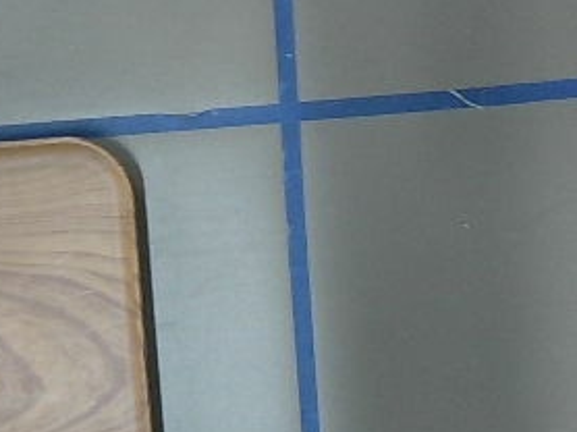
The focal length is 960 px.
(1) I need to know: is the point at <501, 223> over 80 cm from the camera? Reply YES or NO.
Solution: NO.
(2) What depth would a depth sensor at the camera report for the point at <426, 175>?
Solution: Approx. 50.1 cm.
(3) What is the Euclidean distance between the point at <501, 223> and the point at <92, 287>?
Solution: Approx. 21.7 cm.
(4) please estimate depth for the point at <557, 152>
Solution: Approx. 49.8 cm.
